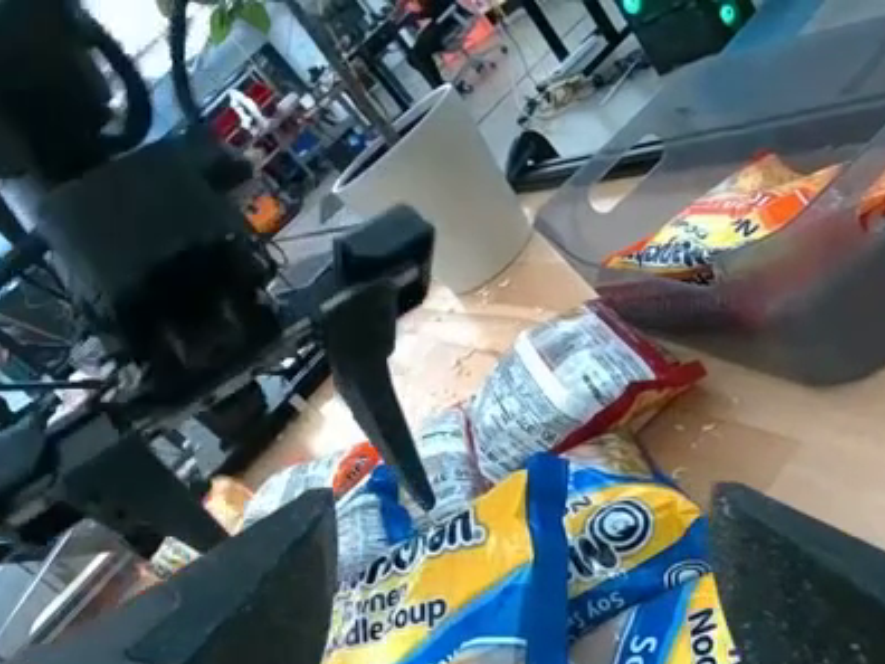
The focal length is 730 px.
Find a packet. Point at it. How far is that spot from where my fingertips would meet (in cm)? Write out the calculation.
Where the fingertips would meet: at (527, 524), depth ≈ 10.9 cm
Packet: at (584, 378), depth ≈ 35.3 cm
Ahead = object depth − fingertip depth = 35.3 − 10.9 = 24.4 cm
Right of the fingertips ≈ 5.1 cm
Down from the fingertips ≈ -2.9 cm
Distance = √(ahead² + right² + down²) = √(24.4² + 5.1² + (-2.9)²) = 25.1 cm
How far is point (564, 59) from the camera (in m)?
5.027
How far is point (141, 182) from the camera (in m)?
0.213
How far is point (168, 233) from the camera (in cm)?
21.7
